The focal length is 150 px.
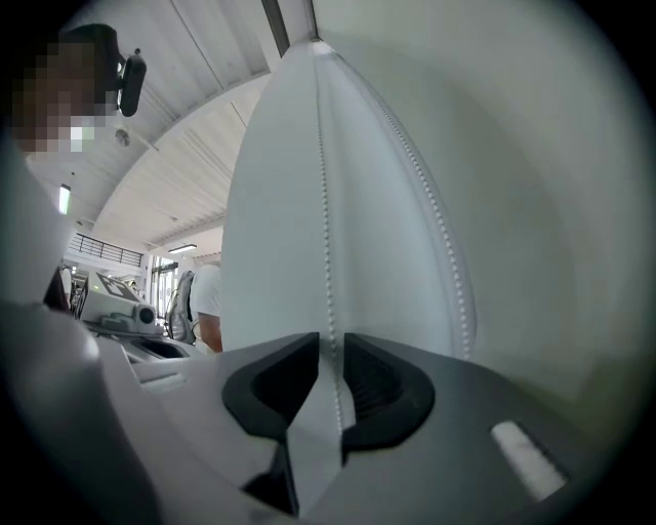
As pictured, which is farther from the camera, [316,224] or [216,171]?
[216,171]

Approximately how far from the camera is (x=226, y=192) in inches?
83.60

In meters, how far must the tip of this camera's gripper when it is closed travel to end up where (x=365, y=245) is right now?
0.075

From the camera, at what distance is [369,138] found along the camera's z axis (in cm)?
14.0

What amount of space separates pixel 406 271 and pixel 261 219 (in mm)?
134

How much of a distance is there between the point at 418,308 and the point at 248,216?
0.171 metres

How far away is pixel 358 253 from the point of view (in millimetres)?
121

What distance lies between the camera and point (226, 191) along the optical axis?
2102 millimetres

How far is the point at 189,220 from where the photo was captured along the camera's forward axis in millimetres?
2590

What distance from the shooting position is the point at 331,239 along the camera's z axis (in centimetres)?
12.5

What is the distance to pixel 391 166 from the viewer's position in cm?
13.1

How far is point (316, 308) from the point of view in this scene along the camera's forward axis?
11.7 cm

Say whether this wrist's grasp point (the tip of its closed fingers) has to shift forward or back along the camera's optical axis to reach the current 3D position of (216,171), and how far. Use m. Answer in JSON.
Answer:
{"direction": "forward", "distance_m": 1.580}

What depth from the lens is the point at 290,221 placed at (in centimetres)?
13.1

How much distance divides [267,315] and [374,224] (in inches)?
4.64

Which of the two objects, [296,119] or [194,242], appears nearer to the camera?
[296,119]

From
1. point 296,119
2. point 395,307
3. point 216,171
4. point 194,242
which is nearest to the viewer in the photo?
point 395,307

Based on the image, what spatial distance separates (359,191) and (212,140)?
218.6 centimetres

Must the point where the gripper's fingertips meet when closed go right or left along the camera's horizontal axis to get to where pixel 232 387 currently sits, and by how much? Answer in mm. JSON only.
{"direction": "left", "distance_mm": 31}

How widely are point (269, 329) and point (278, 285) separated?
0.038 metres

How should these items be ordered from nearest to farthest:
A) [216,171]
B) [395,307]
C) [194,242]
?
[395,307] < [216,171] < [194,242]

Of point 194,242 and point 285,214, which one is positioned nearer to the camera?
point 285,214

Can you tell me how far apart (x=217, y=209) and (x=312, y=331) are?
11.053 feet

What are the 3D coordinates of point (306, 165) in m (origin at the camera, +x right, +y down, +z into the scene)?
(-0.023, -0.095, 0.140)

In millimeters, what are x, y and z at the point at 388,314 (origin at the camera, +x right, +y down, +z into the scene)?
(45, 41, 111)

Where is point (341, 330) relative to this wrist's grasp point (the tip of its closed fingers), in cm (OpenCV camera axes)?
(1.6, 0.1, 0.6)

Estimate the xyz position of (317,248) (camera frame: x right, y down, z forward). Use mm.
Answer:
(-11, -10, 124)
